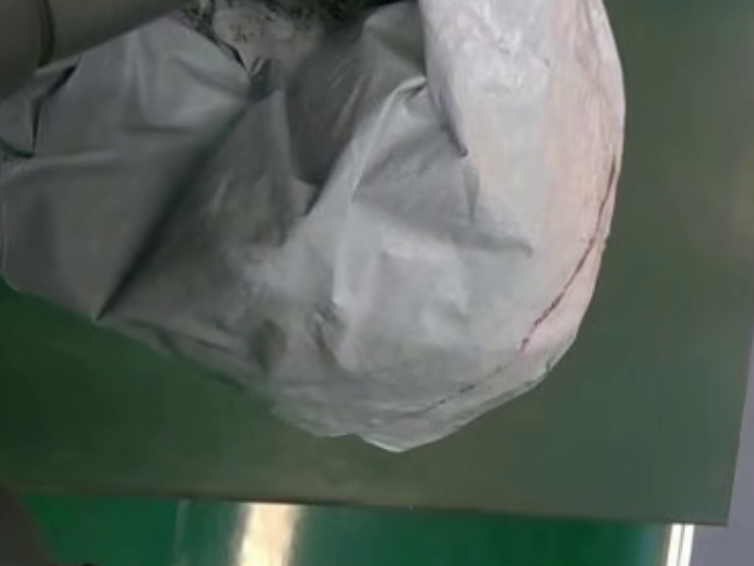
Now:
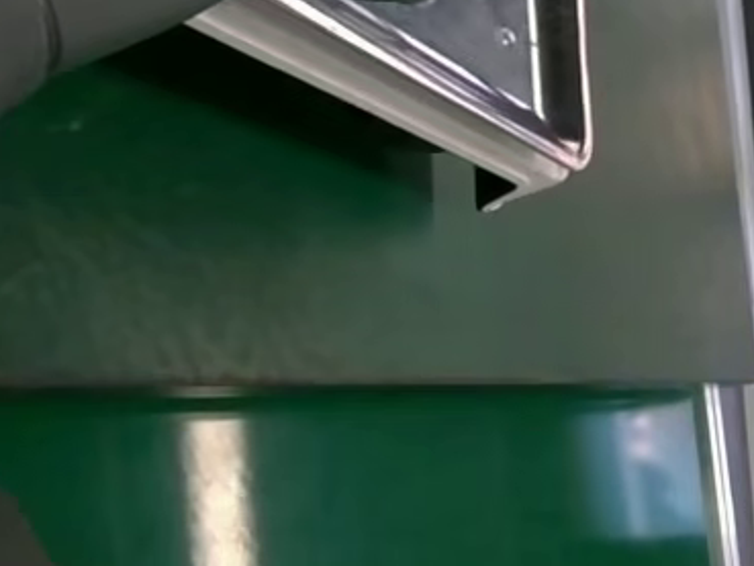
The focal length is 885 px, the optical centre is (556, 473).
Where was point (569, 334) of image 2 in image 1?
[449, 449]
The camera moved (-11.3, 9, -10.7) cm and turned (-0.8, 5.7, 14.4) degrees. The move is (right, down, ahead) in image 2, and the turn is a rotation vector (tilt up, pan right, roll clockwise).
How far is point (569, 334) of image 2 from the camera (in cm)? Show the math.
Match in image 1: (449, 449)
Lens distortion: small
Corrected for the turn = (449, 449) rotated by (0.8, -5.7, -14.4) degrees = (355, 475)
Parallax in x = 355 - 569 = -214 px
Pixels from centre = 355 - 556 = -201 px
Depth = (focal length * move right - pixels from centre * move ahead) / parallax = (885 * (-11.3) - (-201) * (-10.7)) / (-214) = (-10000.5 - 2150.7) / (-214) = -12151.2 / (-214) = 56.8 cm
